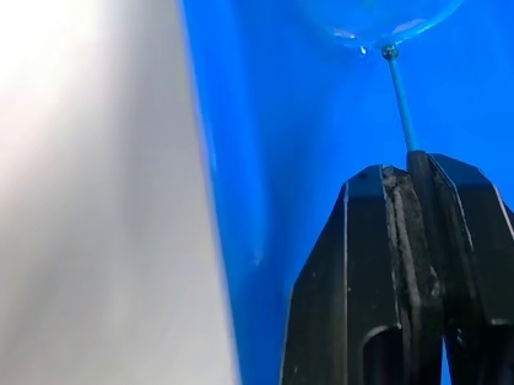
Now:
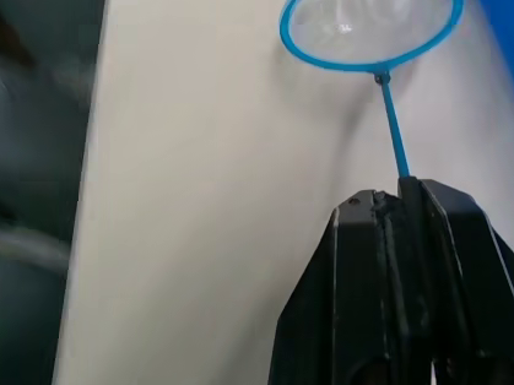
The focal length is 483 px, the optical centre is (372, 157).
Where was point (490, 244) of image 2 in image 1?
on the gripper
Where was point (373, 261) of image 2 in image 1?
on the gripper
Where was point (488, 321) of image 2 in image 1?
on the gripper
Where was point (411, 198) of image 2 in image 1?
on the gripper
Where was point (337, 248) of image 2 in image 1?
on the gripper
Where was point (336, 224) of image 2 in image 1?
on the gripper
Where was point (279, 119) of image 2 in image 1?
out of view
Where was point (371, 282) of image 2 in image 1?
on the gripper
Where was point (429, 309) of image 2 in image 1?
on the gripper
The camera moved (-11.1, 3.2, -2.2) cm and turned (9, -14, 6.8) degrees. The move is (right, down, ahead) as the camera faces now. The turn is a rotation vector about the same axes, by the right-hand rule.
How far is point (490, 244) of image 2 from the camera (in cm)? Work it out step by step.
Match in image 1: it moves with the camera, so can't triangulate
Estimated depth ≈ 6.9 cm
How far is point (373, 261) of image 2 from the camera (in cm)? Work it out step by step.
Match in image 1: it moves with the camera, so can't triangulate
Estimated depth ≈ 6.6 cm
